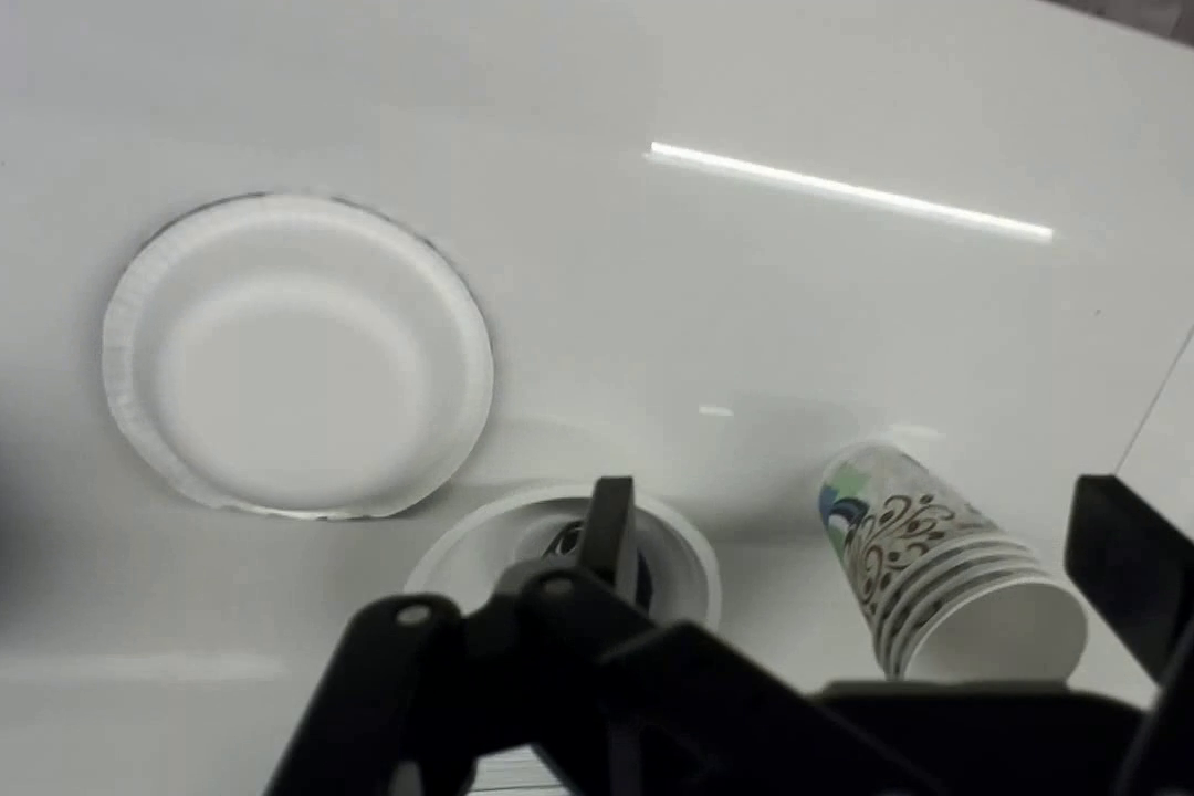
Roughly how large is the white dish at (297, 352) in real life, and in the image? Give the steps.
Physical size ~ 13.7 cm
Edges: (287, 515), (308, 196)
Size in the image = sqrt((308 - 287)**2 + (515 - 196)**2) = 320 px
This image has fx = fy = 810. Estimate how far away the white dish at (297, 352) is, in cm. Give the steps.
Depth = focal length * physical size / size in the image = 810 * 13.7 / 320 = 34.7 cm
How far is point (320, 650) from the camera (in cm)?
42.2
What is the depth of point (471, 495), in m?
0.402
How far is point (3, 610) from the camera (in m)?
0.373
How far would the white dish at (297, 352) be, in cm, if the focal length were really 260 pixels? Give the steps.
Depth = focal length * physical size / size in the image = 260 * 13.7 / 320 = 11.1 cm
